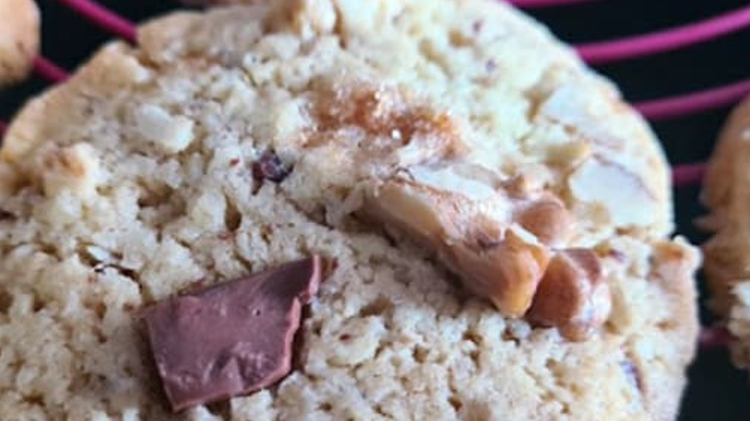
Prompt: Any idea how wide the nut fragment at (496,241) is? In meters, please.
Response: Approximately 0.011 m.

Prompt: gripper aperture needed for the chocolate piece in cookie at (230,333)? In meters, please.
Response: Approximately 0.010 m.

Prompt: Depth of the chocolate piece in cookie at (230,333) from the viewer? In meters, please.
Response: Approximately 0.157 m.

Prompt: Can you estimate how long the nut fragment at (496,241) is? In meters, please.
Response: Approximately 0.022 m.

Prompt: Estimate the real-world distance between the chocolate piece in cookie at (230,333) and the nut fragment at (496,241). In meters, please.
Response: Approximately 0.024 m.

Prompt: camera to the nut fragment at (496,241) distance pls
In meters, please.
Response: Approximately 0.159 m.

